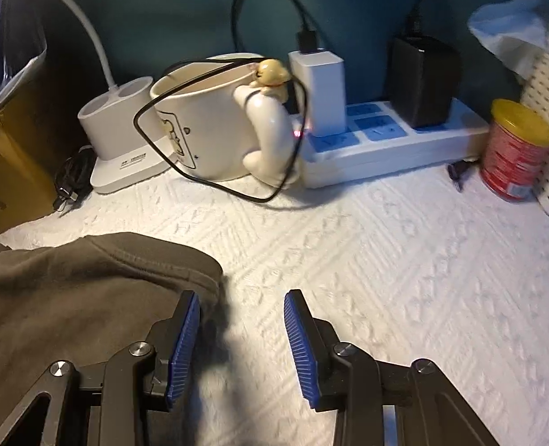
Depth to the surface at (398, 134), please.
187mm.
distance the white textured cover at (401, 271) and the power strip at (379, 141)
94mm.
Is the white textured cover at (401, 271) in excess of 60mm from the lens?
Yes.
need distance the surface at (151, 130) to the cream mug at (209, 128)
110mm.
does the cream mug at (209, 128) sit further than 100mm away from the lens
Yes.
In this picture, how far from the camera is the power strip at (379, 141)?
185mm.
